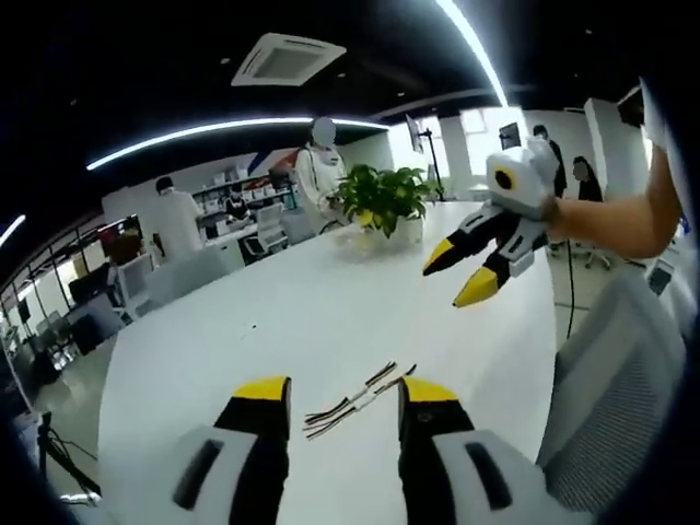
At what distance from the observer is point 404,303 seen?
49.0cm

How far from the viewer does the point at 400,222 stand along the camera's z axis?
2.501ft

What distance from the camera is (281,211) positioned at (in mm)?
2888

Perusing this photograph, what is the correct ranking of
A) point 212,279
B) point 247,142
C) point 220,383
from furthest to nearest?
point 247,142 → point 212,279 → point 220,383

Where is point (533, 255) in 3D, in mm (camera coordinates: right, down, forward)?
(193, -17, 184)

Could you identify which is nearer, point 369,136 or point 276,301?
point 276,301

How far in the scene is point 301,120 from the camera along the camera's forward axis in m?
4.17

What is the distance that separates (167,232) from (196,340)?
1.97m

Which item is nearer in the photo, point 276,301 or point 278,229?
point 276,301

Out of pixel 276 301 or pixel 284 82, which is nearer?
pixel 276 301

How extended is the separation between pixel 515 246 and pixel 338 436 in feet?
0.95

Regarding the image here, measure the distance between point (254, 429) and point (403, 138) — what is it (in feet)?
21.25

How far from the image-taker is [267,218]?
2.75m

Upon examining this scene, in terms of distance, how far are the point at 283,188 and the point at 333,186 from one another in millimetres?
3176

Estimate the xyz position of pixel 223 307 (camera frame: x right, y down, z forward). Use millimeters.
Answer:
(-401, 115, 659)

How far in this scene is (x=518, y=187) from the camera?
0.17 meters

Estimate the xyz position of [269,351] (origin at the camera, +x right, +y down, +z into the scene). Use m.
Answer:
(-0.154, 0.155, 0.413)

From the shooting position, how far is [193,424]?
24.2 cm

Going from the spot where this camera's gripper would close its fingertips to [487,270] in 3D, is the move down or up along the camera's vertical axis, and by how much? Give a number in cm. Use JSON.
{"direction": "up", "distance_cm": 5.2}

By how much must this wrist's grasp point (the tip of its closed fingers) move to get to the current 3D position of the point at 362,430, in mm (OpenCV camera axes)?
(19, 140, 106)

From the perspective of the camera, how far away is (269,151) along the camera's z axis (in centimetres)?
554.8

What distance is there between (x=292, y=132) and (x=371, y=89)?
2594 mm

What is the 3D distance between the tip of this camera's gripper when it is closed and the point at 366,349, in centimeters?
26.7

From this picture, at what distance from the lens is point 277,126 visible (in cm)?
443.4

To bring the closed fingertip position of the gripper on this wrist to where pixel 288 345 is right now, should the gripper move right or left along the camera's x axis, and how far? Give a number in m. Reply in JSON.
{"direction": "left", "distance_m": 0.116}

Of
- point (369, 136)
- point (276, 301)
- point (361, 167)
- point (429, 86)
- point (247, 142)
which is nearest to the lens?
point (276, 301)

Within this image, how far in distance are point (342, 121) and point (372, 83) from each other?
1.78 m
